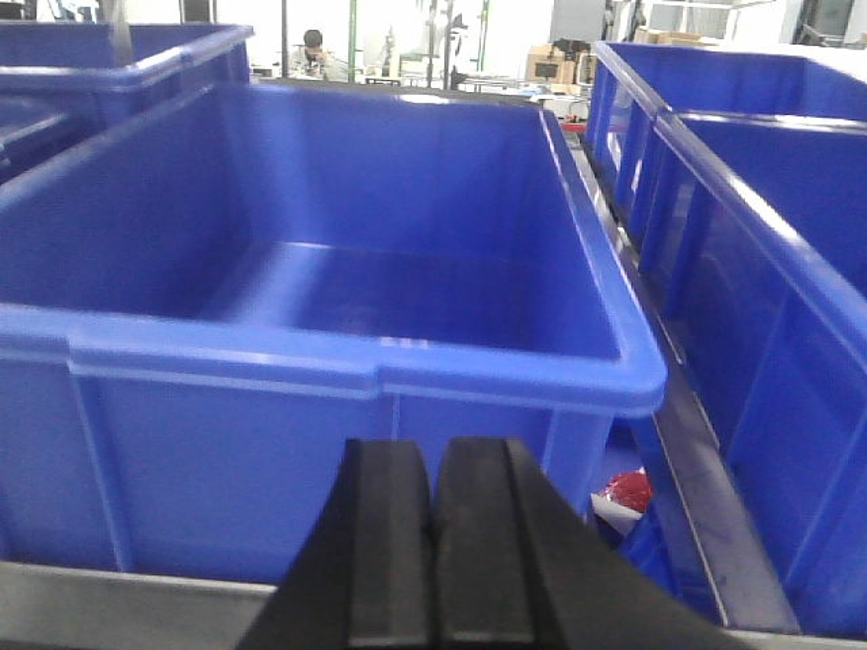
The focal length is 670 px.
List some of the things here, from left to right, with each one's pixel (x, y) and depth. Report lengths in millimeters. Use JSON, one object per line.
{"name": "blue plastic bin", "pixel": [31, 132], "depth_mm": 515}
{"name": "blue plastic bin", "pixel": [71, 67], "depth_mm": 891}
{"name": "blue plastic bin", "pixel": [203, 298], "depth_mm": 628}
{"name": "blue plastic bin", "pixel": [634, 84], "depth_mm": 812}
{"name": "blue plastic bin", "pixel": [756, 237], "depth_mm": 423}

